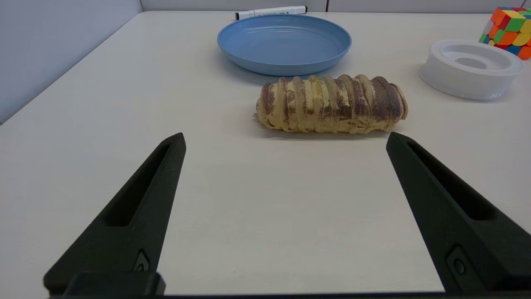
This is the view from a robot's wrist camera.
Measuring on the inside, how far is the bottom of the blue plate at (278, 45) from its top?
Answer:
0.9 in
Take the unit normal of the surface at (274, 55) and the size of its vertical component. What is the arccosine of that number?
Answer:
1°
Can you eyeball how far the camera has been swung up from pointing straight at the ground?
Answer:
48°
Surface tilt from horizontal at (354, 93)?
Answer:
15°
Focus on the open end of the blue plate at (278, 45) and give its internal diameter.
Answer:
7.7 in
